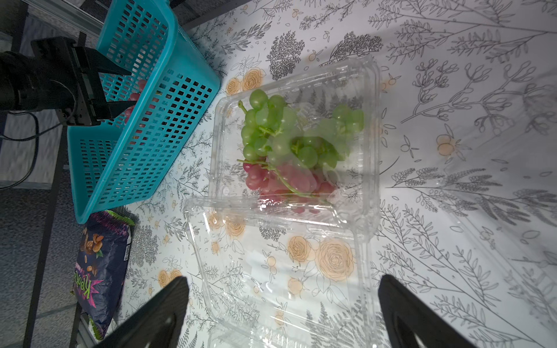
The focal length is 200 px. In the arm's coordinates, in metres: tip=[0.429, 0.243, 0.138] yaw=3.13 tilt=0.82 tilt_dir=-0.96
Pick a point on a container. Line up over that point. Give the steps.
Container: at (287, 290)
Spot straight below the gripper: (346, 248)
Gap right in the picture ≈ -0.071 m
Gap up in the picture ≈ -0.052 m
Picture right, in the arm's axes = (cos(yaw), sin(yaw)) = (cos(3.13), sin(3.13)) = (-1.000, 0.012)
Picture up, in the arm's axes = (-sin(yaw), cos(yaw)) = (-0.012, -1.000)
Move = gap right * picture right + gap up * picture up = -0.071 * (-1.000, 0.012) + (-0.052) * (-0.012, -1.000) = (0.072, 0.051) m
Goal = tip + move = (0.429, 0.243) + (0.072, 0.051) = (0.501, 0.294) m
Distance to move = sqrt(0.072^2 + 0.051^2) = 0.088 m
Lined up before the move (within 0.02 m)? 0.088 >= 0.02, so no
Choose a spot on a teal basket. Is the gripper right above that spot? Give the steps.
Teal basket: at (122, 157)
Spot straight below the gripper: (346, 248)
Gap right in the picture ≈ -0.294 m
Gap up in the picture ≈ 0.106 m
Picture right, in the arm's axes = (cos(yaw), sin(yaw)) = (cos(3.13), sin(3.13)) = (-1.000, 0.012)
Picture up, in the arm's axes = (-sin(yaw), cos(yaw)) = (-0.012, -1.000)
Move = gap right * picture right + gap up * picture up = -0.294 * (-1.000, 0.012) + 0.106 * (-0.012, -1.000) = (0.293, -0.110) m
Goal = tip + move = (0.429, 0.243) + (0.293, -0.110) = (0.722, 0.133) m
Distance to move = sqrt(0.293^2 + (-0.110)^2) = 0.313 m
Lined up (within 0.02 m)? 0.313 >= 0.02, so no
